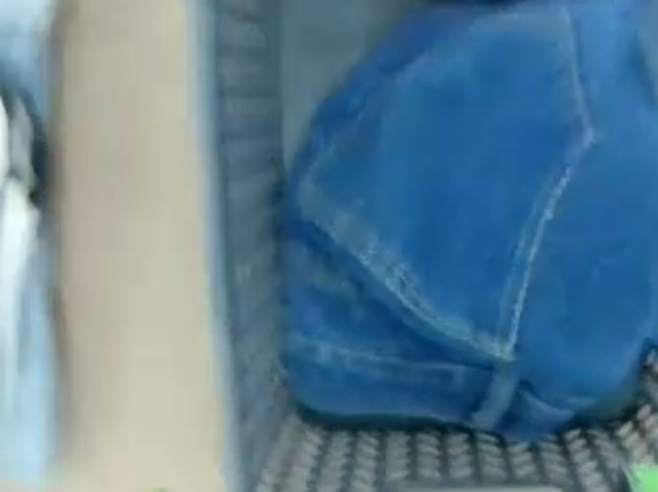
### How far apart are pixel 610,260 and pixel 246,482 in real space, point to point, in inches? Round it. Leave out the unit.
7

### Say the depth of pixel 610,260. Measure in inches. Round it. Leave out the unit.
9

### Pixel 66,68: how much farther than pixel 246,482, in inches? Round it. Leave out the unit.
4

